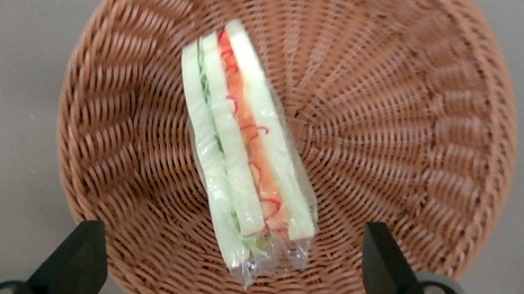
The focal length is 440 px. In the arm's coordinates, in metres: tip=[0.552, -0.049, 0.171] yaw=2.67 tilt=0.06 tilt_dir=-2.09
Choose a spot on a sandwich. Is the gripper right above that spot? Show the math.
Sandwich: pixel (246, 140)
Spot straight below the gripper: (245, 180)
Gap right in the picture ~ 0.000 m
Gap up in the picture ~ 0.017 m
Picture right, in the arm's axes = (cos(yaw), sin(yaw)) = (cos(2.67), sin(2.67)) = (-0.891, 0.454)
Picture up, in the arm's axes = (-sin(yaw), cos(yaw)) = (-0.454, -0.891)
Move = gap right * picture right + gap up * picture up = 0.000 * (-0.891, 0.454) + 0.017 * (-0.454, -0.891) = (-0.008, -0.015) m
New position = tip + move = (0.552, -0.049) + (-0.008, -0.015) = (0.544, -0.064) m
Distance to move = sqrt((-0.008)**2 + (-0.015)**2) = 0.017 m
Lined up (within 0.02 m)? 0.017 < 0.02, so yes
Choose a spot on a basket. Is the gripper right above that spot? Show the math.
Basket: pixel (402, 96)
Spot straight below the gripper: (245, 180)
Gap right in the picture ~ 0.110 m
Gap up in the picture ~ 0.029 m
Picture right, in the arm's axes = (cos(yaw), sin(yaw)) = (cos(2.67), sin(2.67)) = (-0.891, 0.454)
Picture up, in the arm's axes = (-sin(yaw), cos(yaw)) = (-0.454, -0.891)
Move = gap right * picture right + gap up * picture up = 0.110 * (-0.891, 0.454) + 0.029 * (-0.454, -0.891) = (-0.111, 0.024) m
New position = tip + move = (0.552, -0.049) + (-0.111, 0.024) = (0.441, -0.025) m
Distance to move = sqrt((-0.111)**2 + 0.024**2) = 0.114 m
Lined up (within 0.02 m)? 0.114 >= 0.02, so no
